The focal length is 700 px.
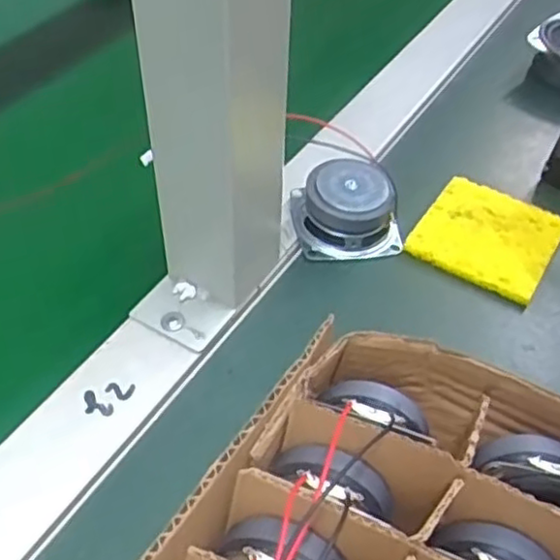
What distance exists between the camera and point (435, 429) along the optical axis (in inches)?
10.61

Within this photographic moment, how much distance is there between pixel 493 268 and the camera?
0.337 meters

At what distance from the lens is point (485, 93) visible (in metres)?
0.450

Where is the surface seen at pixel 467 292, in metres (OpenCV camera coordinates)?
(0.091, 0.006, 0.337)

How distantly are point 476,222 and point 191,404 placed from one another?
176mm

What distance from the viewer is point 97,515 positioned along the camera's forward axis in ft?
0.833

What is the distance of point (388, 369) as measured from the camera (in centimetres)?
26.4

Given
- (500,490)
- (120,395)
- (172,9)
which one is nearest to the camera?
(500,490)

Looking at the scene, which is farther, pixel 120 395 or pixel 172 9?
pixel 120 395

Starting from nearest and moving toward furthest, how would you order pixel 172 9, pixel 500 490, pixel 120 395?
pixel 500 490 < pixel 172 9 < pixel 120 395

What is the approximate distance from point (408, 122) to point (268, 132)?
0.566 ft

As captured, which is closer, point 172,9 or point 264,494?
point 264,494

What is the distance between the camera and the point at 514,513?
0.214 metres

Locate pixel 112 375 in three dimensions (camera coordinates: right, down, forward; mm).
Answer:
(-71, 41, 297)

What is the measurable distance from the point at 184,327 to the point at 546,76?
12.13 inches

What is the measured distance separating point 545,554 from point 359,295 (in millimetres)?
154

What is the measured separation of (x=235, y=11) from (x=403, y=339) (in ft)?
0.421

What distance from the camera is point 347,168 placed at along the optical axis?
348 millimetres

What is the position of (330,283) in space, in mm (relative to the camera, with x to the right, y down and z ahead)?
(25, 2, 340)

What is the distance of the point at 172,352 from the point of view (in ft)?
0.999

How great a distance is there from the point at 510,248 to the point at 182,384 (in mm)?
176

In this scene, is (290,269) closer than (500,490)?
No

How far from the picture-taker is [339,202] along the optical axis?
13.13 inches
